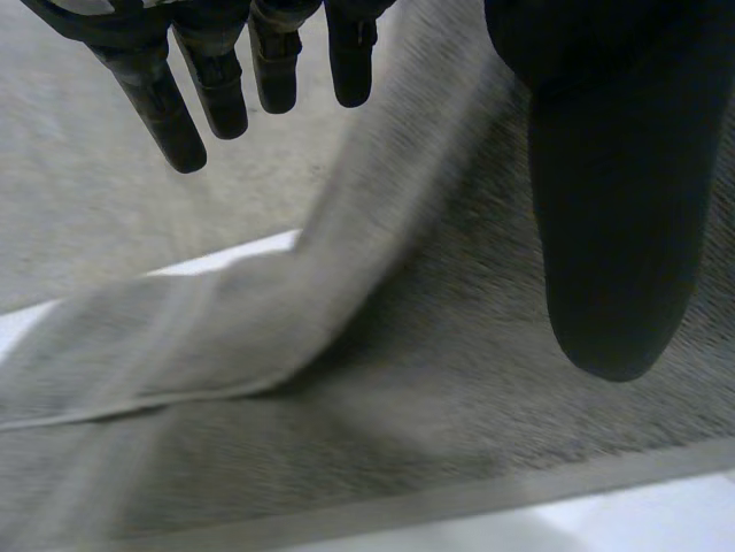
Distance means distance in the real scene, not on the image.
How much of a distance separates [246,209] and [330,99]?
20.4 centimetres

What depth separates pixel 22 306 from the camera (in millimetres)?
479

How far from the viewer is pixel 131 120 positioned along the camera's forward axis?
1.681 feet

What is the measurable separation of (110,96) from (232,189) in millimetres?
167

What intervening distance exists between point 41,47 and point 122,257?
22.6 centimetres

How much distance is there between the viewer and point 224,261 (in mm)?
555

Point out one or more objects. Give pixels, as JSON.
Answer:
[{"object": "towel", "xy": [436, 381]}]

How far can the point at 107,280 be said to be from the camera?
0.52 meters

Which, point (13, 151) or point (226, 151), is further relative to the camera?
point (226, 151)

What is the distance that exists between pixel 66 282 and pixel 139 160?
16.1 cm

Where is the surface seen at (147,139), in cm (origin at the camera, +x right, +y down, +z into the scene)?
(-25.9, -16.4, 52.5)

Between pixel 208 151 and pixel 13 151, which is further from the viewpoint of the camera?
pixel 208 151

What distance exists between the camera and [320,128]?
0.65 metres

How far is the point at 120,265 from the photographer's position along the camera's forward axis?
52.9 centimetres

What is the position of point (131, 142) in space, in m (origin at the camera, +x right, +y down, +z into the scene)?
(-0.273, -0.159, 0.516)

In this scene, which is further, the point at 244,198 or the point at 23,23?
the point at 244,198

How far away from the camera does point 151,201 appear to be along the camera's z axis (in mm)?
538

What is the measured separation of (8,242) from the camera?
0.47m
